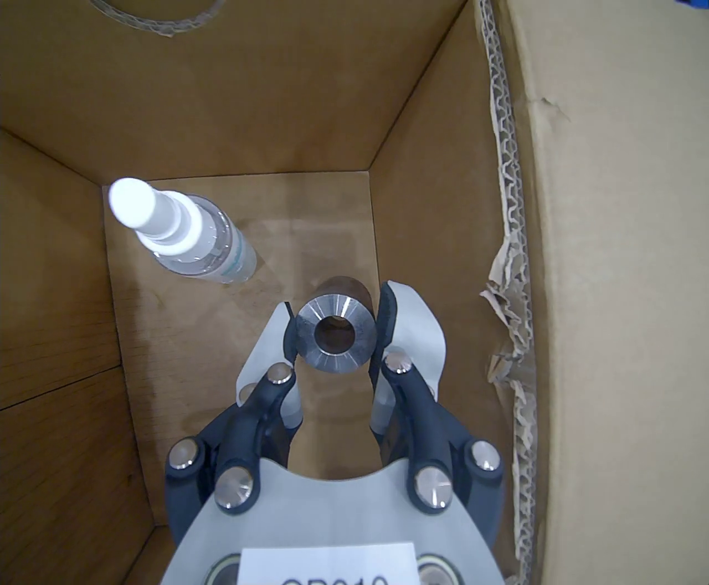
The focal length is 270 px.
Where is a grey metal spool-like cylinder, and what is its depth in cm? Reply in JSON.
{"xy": [335, 328], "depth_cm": 11.8}
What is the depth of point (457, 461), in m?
0.070
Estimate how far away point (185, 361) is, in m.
0.220
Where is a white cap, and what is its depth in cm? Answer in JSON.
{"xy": [166, 220], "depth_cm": 9.2}
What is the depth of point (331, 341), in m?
0.115
